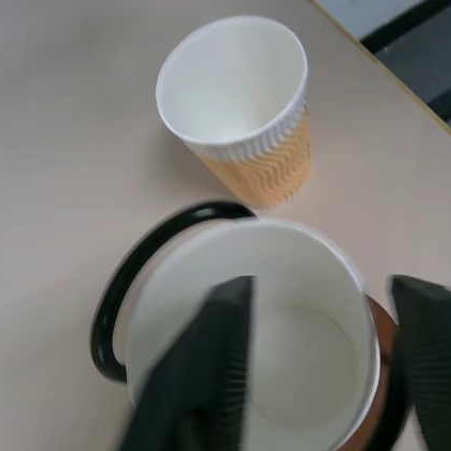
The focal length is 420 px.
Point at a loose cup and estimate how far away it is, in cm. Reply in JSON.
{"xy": [239, 101], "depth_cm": 23.2}
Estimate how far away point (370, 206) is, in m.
0.245
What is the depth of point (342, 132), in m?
0.263
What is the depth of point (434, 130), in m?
0.250
